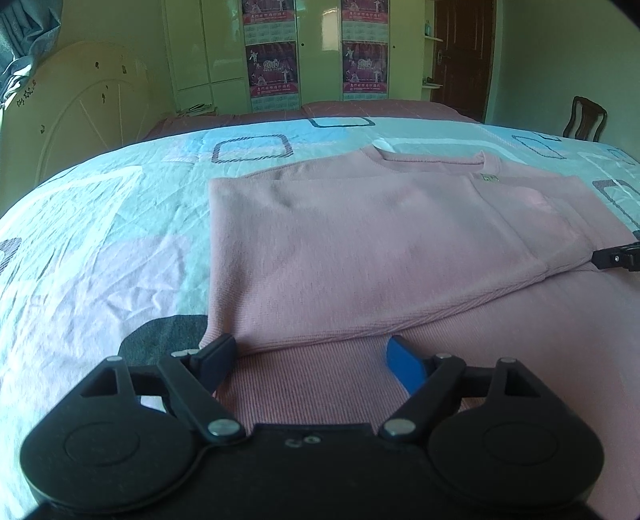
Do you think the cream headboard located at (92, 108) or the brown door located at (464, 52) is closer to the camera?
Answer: cream headboard
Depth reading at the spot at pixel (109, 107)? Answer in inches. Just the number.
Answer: 37.0
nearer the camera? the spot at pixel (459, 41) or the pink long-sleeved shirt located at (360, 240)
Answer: pink long-sleeved shirt located at (360, 240)
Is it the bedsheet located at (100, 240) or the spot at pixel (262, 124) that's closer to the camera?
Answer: bedsheet located at (100, 240)
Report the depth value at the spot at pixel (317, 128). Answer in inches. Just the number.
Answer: 17.7
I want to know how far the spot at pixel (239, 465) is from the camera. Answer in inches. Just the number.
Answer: 1.9
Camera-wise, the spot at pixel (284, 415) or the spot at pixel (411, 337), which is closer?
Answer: spot at pixel (284, 415)
